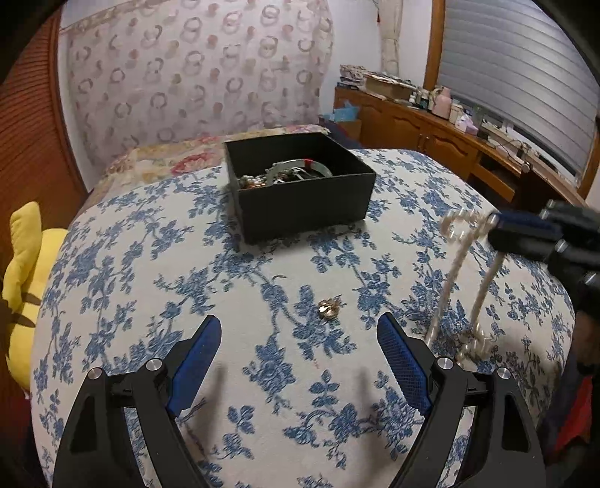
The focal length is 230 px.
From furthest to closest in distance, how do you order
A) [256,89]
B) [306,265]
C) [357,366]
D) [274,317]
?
[256,89], [306,265], [274,317], [357,366]

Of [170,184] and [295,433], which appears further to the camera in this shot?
[170,184]

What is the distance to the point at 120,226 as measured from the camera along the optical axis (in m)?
0.218

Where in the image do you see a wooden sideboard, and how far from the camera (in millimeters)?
(424,131), 1185 millimeters

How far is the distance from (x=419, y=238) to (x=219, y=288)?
0.203 meters

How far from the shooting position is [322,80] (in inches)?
66.36

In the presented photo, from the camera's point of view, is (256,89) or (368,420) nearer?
(368,420)

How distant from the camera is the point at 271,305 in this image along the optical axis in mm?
165

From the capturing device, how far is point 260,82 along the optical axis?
1541 mm

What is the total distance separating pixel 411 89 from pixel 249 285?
1.965 meters

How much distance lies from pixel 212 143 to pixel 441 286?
1283 mm

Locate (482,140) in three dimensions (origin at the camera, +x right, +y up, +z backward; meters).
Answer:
(1.152, 0.721, -0.973)

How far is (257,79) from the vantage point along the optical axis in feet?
4.950

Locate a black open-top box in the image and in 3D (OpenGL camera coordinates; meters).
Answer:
(300, 195), at (0.001, 0.049, -0.185)

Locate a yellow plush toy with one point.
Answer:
[26, 270]

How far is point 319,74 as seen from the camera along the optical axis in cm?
162.3

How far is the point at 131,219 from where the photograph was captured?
0.749ft

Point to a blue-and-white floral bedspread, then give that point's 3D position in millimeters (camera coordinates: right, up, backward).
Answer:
[210, 285], at (-71, -24, -173)

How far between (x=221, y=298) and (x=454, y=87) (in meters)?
2.098

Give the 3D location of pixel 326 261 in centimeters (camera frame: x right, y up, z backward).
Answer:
(2.3, -0.5, -19.6)

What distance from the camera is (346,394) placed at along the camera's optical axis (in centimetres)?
12.2

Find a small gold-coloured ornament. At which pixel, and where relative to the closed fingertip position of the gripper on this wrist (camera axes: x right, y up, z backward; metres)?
(329, 309), offset (0.021, -0.003, -0.030)
